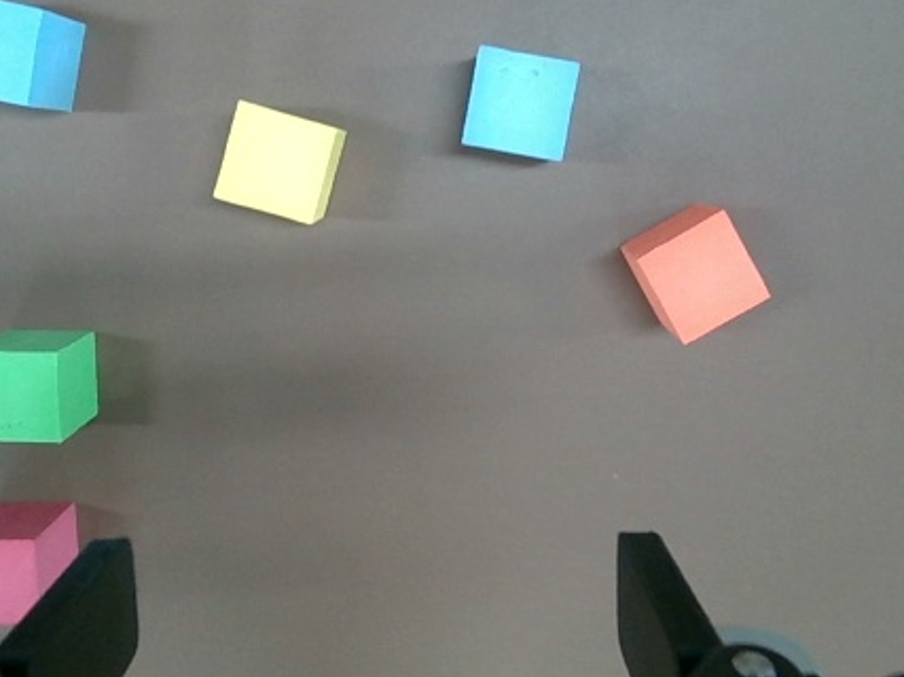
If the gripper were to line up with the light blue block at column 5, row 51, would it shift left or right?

left

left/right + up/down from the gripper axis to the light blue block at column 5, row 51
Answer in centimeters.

left: 24; up: 14

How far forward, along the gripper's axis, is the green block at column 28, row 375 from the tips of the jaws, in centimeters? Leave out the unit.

34

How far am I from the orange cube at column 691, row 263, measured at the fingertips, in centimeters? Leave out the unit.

38

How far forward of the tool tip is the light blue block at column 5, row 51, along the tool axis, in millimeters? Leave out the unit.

340

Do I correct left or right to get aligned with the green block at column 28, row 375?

left

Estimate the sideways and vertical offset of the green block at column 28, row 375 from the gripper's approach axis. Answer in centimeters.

left: 24; down: 6

